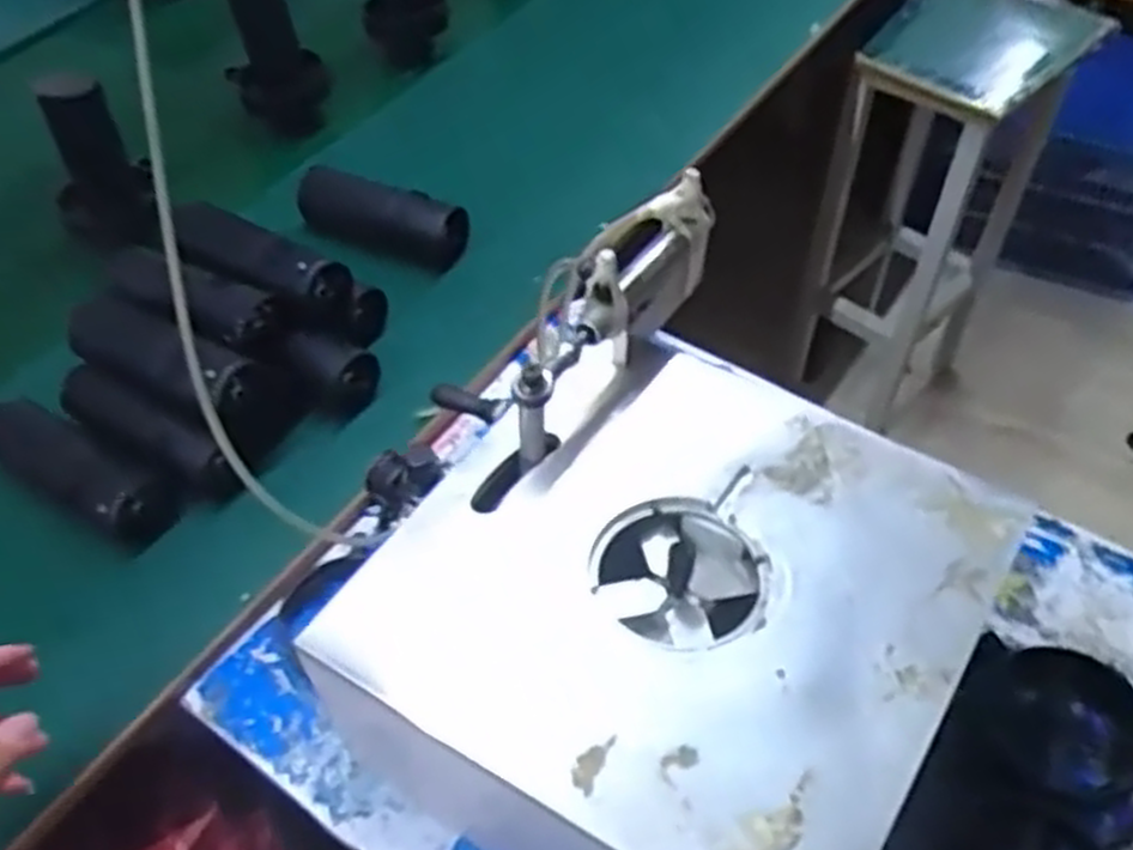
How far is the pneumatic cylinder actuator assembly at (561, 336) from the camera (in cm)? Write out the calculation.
Edge pixels: (697, 170), (479, 511)
Actual size ≈ 24.4 cm
Size in pixels = √((697 - 479)² + (511 - 170)²) = 405 px
Focal length ≈ 960 px
Depth = focal length · actual size / size in pixels = 960 · 24.4 / 405 = 57.8 cm
